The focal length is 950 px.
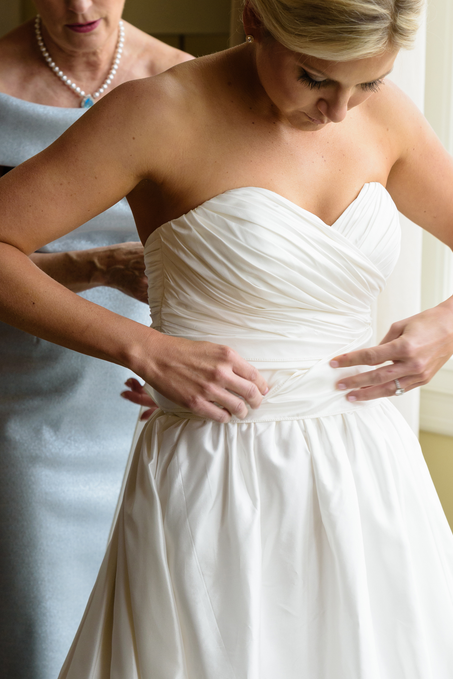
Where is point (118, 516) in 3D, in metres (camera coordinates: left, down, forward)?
(0.16, 0.27, 1.46)

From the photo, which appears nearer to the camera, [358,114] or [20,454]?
[358,114]

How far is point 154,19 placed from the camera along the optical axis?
2.94m

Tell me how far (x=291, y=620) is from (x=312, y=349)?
0.38m

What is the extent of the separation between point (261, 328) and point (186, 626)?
0.42 m

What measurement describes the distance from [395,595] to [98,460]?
964 millimetres

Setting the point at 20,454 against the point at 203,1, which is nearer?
the point at 20,454

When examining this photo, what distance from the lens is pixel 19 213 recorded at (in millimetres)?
1315

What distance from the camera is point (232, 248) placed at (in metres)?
1.31

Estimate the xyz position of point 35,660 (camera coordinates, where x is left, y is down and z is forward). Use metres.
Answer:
(0.41, 0.69, 2.07)

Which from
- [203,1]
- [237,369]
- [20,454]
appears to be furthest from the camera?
[203,1]

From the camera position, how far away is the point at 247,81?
1.37 m

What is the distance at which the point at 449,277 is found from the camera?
236 cm

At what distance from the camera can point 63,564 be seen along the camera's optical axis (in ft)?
6.88

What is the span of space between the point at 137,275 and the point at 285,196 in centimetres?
51

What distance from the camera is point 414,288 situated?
2.19 m

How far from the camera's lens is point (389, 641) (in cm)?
136

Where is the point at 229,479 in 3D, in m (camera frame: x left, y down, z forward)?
(0.00, 0.20, 1.34)

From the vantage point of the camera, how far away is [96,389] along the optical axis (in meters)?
2.13

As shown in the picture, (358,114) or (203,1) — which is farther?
(203,1)

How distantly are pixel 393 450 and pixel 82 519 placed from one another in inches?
36.7

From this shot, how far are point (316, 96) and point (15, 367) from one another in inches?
42.3

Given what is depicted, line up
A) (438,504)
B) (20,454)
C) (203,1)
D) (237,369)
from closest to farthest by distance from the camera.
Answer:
(237,369), (438,504), (20,454), (203,1)
